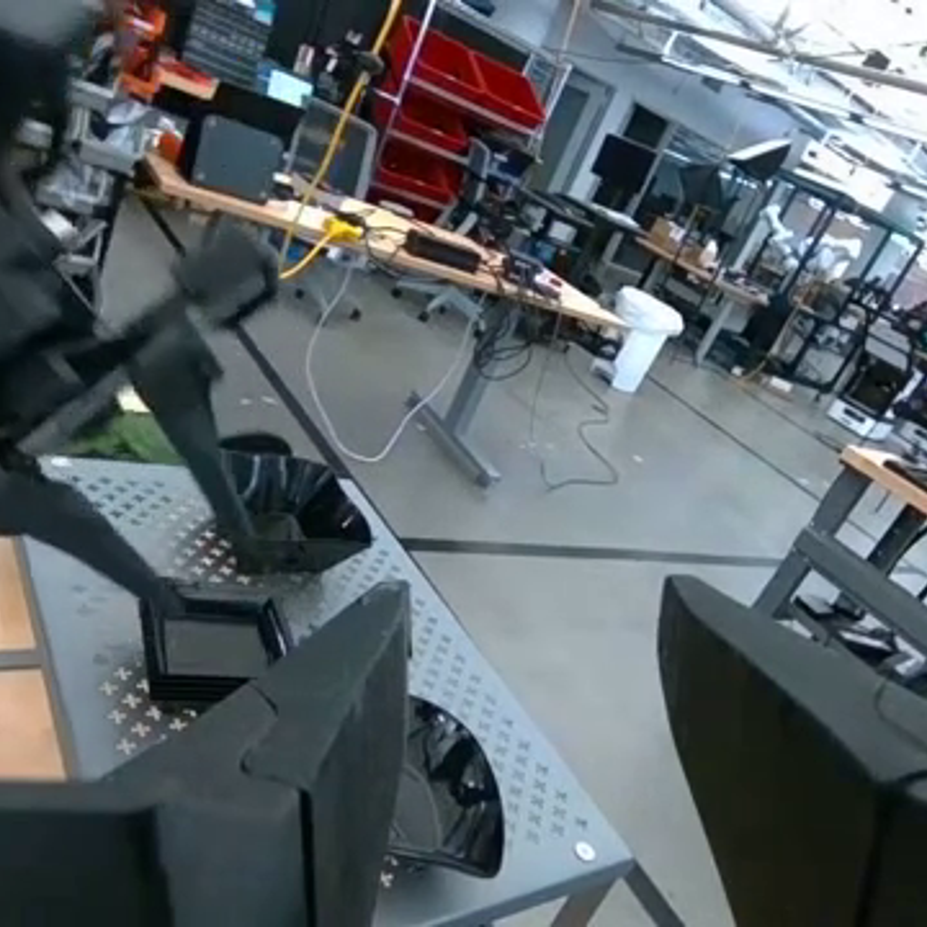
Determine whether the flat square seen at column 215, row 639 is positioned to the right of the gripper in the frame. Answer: No
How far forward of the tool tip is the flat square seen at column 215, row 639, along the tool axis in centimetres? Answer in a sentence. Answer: For the fingertips to be even with the flat square seen at column 215, row 639, the arm must advance 22.5 centimetres.
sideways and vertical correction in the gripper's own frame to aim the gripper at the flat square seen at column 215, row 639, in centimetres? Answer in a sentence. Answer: The sideways and vertical offset from the gripper's axis to the flat square seen at column 215, row 639 is 11.4 centimetres left and 14.7 centimetres down.
